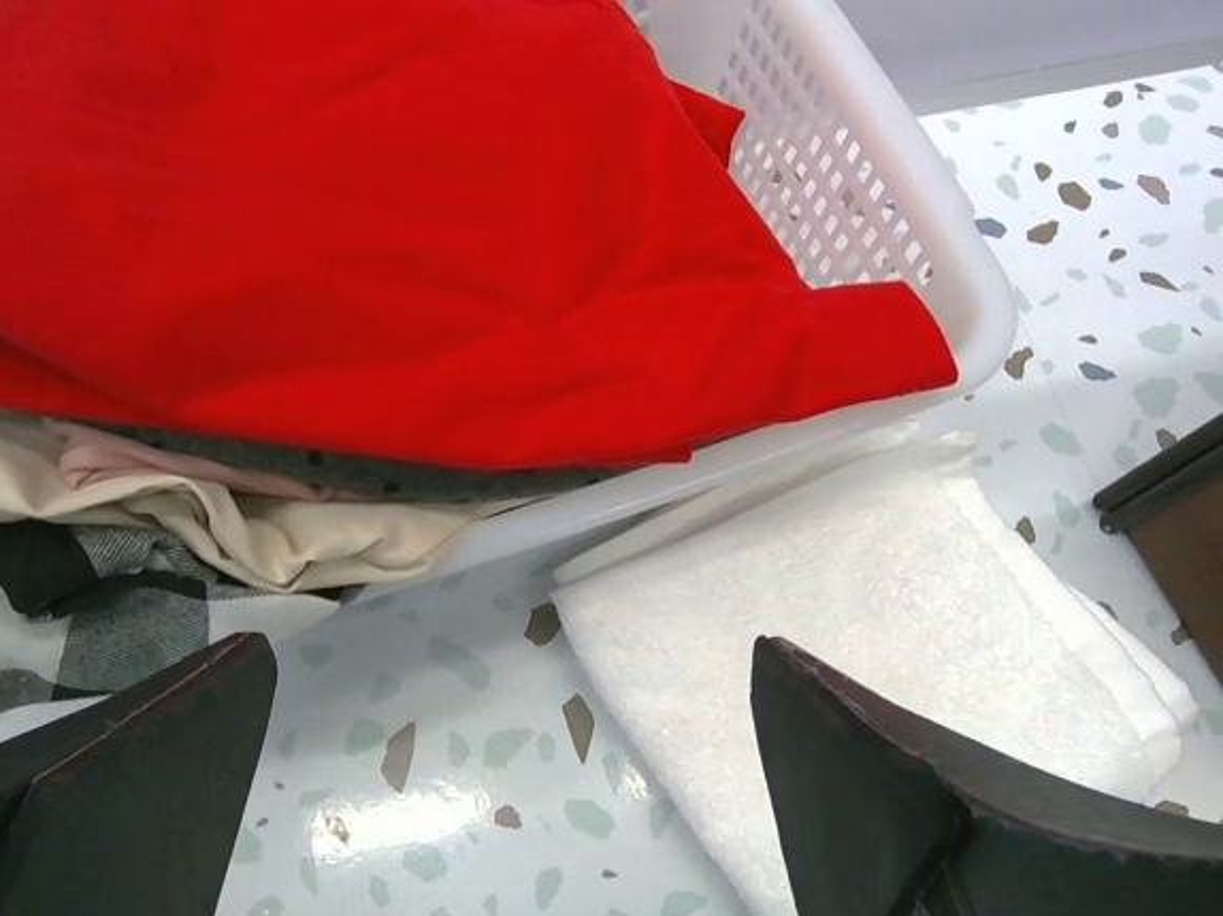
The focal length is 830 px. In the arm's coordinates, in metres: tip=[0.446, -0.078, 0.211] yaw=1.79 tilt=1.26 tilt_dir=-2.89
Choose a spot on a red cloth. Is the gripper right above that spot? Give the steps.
Red cloth: at (444, 233)
Where the gripper would land: (568, 780)
Gap right in the image ≈ -0.033 m
Gap up in the image ≈ 0.161 m
Image right, in the arm's axes = (cos(yaw), sin(yaw)) = (cos(1.79), sin(1.79)) = (-0.217, 0.976)
Image up, in the arm's axes = (-sin(yaw), cos(yaw)) = (-0.976, -0.217)
Move = gap right * image right + gap up * image up = -0.033 * (-0.217, 0.976) + 0.161 * (-0.976, -0.217) = (-0.150, -0.067) m
Goal = tip + move = (0.446, -0.078) + (-0.150, -0.067) = (0.296, -0.145) m
Length of the move = sqrt((-0.150)^2 + (-0.067)^2) = 0.164 m
Lined up (within 0.02 m)? 0.164 >= 0.02, so no
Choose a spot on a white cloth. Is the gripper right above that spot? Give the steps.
White cloth: at (878, 563)
Where the gripper would land: (568, 780)
Gap right in the image ≈ 0.122 m
Gap up in the image ≈ 0.075 m
Image right, in the arm's axes = (cos(yaw), sin(yaw)) = (cos(1.79), sin(1.79)) = (-0.217, 0.976)
Image up, in the arm's axes = (-sin(yaw), cos(yaw)) = (-0.976, -0.217)
Move = gap right * image right + gap up * image up = 0.122 * (-0.217, 0.976) + 0.075 * (-0.976, -0.217) = (-0.100, 0.103) m
Goal = tip + move = (0.446, -0.078) + (-0.100, 0.103) = (0.346, 0.025) m
Length of the move = sqrt((-0.100)^2 + 0.103^2) = 0.144 m
Lined up (within 0.02 m)? 0.144 >= 0.02, so no
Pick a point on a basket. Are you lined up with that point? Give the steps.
Basket: at (836, 165)
Where the gripper would land: (568, 780)
Gap right in the image ≈ 0.116 m
Gap up in the image ≈ 0.230 m
Image right, in the arm's axes = (cos(yaw), sin(yaw)) = (cos(1.79), sin(1.79)) = (-0.217, 0.976)
Image up, in the arm's axes = (-sin(yaw), cos(yaw)) = (-0.976, -0.217)
Move = gap right * image right + gap up * image up = 0.116 * (-0.217, 0.976) + 0.230 * (-0.976, -0.217) = (-0.250, 0.063) m
Goal = tip + move = (0.446, -0.078) + (-0.250, 0.063) = (0.196, -0.015) m
Length of the move = sqrt((-0.250)^2 + 0.063^2) = 0.258 m
Lined up (within 0.02 m)? 0.258 >= 0.02, so no
